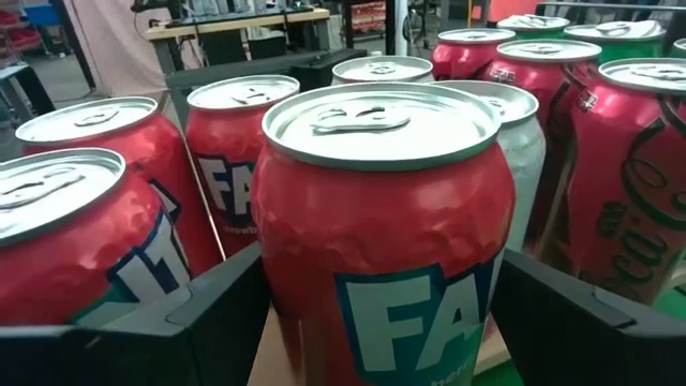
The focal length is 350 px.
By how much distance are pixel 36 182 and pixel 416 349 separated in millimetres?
116

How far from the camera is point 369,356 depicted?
78 mm

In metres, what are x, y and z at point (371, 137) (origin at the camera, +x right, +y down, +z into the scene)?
(0.005, -0.012, 0.073)

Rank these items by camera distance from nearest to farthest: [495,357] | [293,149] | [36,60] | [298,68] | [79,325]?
[293,149], [79,325], [495,357], [298,68], [36,60]

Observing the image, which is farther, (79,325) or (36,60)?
(36,60)

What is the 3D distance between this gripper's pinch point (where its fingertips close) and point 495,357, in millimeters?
114

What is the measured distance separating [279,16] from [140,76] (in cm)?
257.3

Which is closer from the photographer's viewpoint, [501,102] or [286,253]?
[286,253]

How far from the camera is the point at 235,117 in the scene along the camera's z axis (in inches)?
5.90

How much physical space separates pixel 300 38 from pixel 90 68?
287.7 centimetres

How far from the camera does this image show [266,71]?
2.579m

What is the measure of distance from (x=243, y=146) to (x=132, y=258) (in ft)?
0.224

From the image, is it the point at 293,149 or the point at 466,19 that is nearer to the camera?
the point at 293,149

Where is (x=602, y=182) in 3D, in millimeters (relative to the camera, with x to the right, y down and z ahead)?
(115, -6, 154)

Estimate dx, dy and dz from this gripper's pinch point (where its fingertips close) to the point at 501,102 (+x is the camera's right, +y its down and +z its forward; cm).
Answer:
(5.0, -5.5, 2.4)

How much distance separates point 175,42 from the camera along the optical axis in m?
2.657

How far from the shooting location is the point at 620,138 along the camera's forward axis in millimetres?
143

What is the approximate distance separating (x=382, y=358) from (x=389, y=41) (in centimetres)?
354.0

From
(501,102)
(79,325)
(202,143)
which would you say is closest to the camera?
(79,325)

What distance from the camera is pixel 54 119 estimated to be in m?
0.153

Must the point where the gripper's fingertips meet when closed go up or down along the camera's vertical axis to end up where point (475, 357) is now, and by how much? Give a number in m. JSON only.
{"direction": "down", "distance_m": 0.025}

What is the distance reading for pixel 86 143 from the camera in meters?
0.134

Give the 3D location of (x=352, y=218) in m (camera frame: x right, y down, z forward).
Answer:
(0.001, 0.004, 0.066)

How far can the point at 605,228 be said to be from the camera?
162 mm

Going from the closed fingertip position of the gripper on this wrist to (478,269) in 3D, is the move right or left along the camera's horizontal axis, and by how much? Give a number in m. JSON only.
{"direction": "right", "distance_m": 0.018}

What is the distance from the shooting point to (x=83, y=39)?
12.730 ft

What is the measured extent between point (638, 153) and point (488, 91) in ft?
0.216
